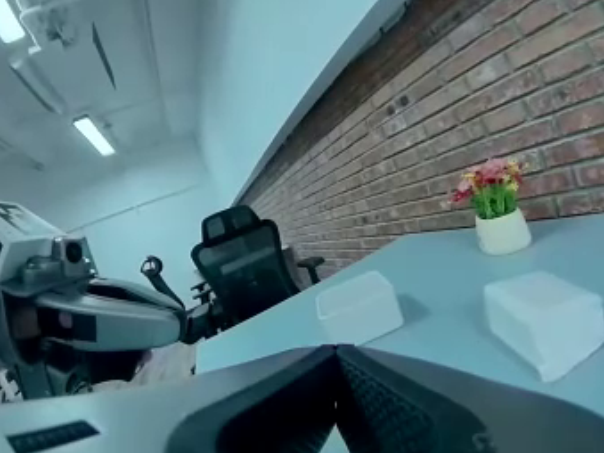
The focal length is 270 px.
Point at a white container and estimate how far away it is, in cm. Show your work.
Position in the image: (359, 311)
Endpoints: (323, 325), (394, 295)
Span in pixels = √((394 - 323)² + (325 - 295)²) = 77 px
Physical span ≈ 11.6 cm
Distance = focal length · physical span / span in pixels = 270 · 11.6 / 77 = 40.7 cm
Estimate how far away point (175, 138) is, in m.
4.132
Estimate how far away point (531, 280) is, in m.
0.256
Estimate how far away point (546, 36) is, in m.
0.410
